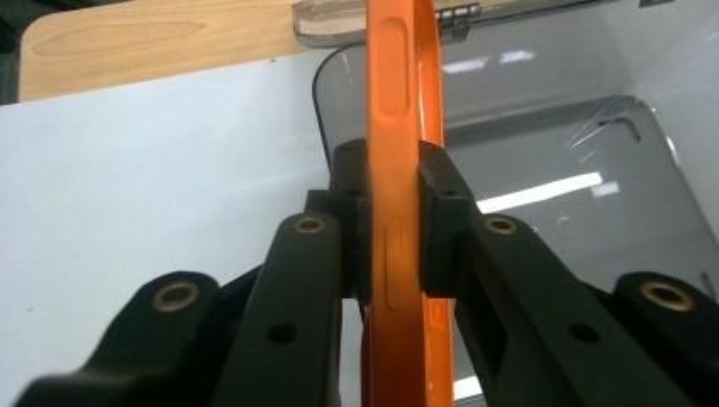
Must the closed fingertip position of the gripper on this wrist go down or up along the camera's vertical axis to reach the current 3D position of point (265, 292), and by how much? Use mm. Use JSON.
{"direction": "down", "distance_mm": 19}

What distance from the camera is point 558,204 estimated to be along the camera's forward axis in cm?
23.4

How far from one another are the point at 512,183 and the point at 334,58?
0.147 metres

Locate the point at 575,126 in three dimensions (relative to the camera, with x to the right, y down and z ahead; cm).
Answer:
(14.7, -5.3, 24.9)

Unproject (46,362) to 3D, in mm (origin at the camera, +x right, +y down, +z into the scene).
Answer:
(-177, 90, 207)

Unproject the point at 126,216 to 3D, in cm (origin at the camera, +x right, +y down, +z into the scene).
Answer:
(-14.8, 0.8, 23.2)

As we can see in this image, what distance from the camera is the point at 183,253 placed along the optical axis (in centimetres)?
22.6

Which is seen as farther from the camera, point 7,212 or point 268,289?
point 7,212

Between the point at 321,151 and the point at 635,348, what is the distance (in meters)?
0.213

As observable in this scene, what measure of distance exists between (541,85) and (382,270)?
0.231m

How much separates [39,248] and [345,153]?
23.0cm

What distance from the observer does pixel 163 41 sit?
0.962 feet

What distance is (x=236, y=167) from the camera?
242 mm

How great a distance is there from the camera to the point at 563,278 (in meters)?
0.064

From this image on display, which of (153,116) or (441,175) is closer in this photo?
(441,175)

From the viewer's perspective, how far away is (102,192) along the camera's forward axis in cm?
23.6

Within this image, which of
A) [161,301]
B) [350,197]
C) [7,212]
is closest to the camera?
[161,301]

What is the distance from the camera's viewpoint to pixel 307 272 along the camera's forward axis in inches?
2.60

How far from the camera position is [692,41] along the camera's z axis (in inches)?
10.55

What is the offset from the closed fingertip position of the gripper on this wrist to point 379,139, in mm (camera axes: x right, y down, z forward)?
(0, -12, -12)

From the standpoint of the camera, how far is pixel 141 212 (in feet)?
0.763

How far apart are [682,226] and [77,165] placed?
0.392 m

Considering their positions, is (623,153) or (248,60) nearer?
(623,153)

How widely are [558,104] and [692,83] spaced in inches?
3.90

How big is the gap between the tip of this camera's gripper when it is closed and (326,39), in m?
0.089

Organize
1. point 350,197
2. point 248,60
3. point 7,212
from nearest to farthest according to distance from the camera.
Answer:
point 350,197
point 7,212
point 248,60

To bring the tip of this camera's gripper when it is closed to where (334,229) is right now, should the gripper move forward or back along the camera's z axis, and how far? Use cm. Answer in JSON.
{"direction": "back", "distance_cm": 2.9}
